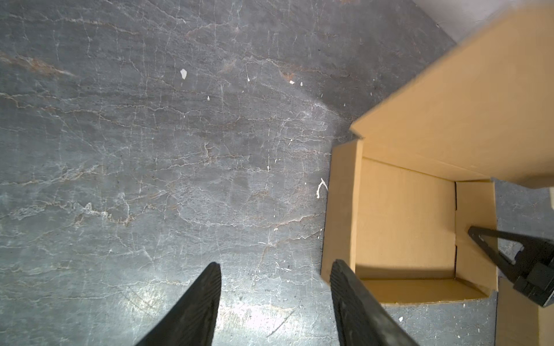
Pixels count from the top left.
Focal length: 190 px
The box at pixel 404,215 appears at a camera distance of 29.8 cm.
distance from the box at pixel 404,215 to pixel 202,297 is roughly 31.6 cm
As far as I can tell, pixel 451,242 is 33.4 cm from the camera.
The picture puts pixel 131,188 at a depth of 18.4 cm.
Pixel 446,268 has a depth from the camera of 32.4 cm.
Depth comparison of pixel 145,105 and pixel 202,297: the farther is pixel 145,105.
